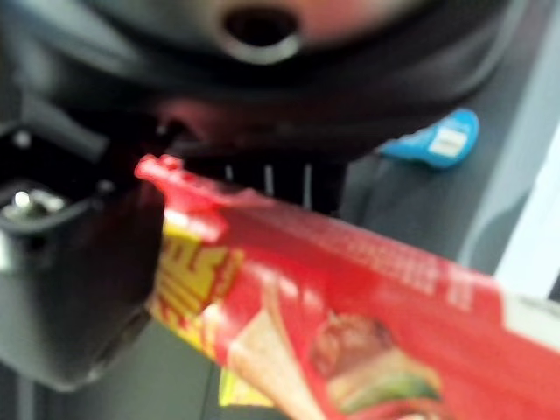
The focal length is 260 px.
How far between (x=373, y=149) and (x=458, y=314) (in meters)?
0.05

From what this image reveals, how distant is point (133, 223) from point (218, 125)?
3.5 cm

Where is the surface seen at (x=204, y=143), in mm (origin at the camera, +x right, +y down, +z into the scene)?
(-19, -20, 69)

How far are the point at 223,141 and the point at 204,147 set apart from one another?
10 millimetres

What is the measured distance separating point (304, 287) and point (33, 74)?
7.6 centimetres

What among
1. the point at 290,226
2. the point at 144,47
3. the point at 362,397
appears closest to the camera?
the point at 144,47

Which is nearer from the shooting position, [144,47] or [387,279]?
[144,47]

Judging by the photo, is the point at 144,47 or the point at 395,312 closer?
the point at 144,47

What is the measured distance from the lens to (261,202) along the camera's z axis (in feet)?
0.31

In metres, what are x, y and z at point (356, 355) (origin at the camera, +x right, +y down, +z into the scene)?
(0.020, 0.035, 0.068)

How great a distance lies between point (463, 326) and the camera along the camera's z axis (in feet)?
0.21

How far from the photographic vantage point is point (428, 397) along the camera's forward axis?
0.06 m

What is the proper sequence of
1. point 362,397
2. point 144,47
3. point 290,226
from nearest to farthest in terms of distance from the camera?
point 144,47 < point 362,397 < point 290,226

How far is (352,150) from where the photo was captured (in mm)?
71

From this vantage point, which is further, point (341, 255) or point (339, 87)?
point (341, 255)

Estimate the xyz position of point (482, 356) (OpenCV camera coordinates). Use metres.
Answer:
(0.047, 0.032, 0.061)

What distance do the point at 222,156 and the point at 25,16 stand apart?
0.06 m

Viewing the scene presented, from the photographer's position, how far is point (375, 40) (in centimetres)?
4.6

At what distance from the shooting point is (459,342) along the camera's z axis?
0.204 ft

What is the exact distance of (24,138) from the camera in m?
0.06

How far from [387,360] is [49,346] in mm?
83

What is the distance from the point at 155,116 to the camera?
0.188ft

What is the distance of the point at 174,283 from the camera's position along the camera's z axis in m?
0.09
